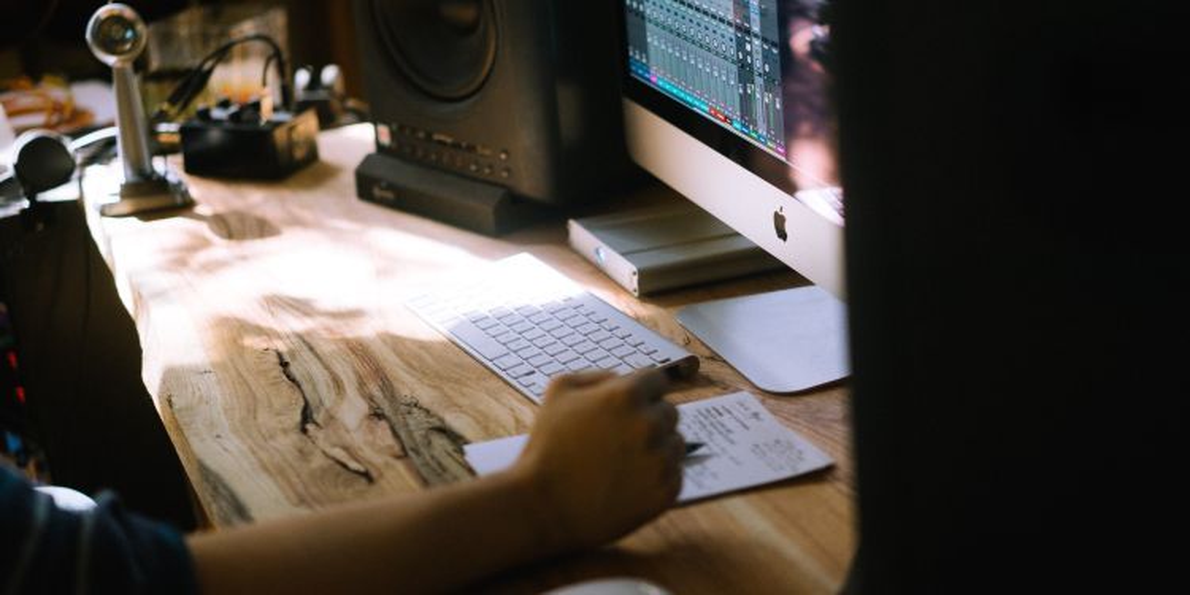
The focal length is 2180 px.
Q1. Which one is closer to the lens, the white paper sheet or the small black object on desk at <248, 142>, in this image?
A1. the white paper sheet

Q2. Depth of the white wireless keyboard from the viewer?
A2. 5.4 ft

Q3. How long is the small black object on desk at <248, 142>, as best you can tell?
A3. 0.4 ft

